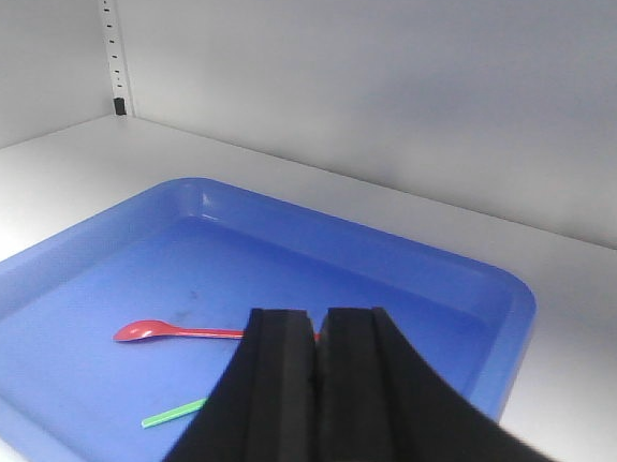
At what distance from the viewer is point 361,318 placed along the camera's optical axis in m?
0.12

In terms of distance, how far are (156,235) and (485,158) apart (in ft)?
0.99

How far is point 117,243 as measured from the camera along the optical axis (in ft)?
1.41

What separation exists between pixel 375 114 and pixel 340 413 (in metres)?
0.47

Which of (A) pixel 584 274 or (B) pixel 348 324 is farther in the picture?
(A) pixel 584 274

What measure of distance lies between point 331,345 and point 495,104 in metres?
0.41

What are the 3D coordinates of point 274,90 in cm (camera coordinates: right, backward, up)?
(-3.8, -58.8, 15.8)

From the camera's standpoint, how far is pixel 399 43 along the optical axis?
483 mm

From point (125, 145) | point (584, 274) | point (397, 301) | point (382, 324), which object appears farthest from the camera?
point (125, 145)

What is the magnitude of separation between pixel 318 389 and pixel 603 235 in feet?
1.43

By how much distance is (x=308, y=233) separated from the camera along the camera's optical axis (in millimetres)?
427

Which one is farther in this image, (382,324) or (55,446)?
(55,446)

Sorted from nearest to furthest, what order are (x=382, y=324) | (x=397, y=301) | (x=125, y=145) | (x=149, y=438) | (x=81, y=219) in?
(x=382, y=324) → (x=149, y=438) → (x=397, y=301) → (x=81, y=219) → (x=125, y=145)

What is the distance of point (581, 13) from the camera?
0.39 metres

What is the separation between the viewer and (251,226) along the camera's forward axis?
454 millimetres

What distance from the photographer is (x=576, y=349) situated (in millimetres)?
342

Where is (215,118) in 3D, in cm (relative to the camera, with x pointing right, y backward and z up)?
(-11.6, -65.7, 14.1)

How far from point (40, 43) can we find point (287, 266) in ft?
1.49

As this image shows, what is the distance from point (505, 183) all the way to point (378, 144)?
132 mm

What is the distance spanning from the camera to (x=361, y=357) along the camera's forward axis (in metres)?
0.10

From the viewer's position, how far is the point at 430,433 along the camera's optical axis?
0.244 ft

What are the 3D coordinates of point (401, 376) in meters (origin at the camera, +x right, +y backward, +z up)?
(0.016, -0.090, -0.024)
